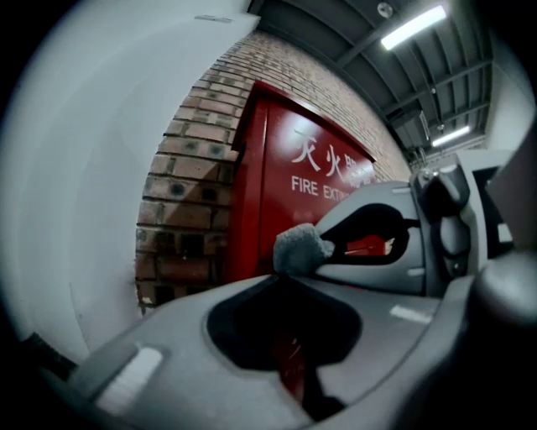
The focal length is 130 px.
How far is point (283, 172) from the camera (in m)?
0.137
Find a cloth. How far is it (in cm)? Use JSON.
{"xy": [299, 250], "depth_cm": 9.3}
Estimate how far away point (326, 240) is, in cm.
9.8
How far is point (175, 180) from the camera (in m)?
0.251
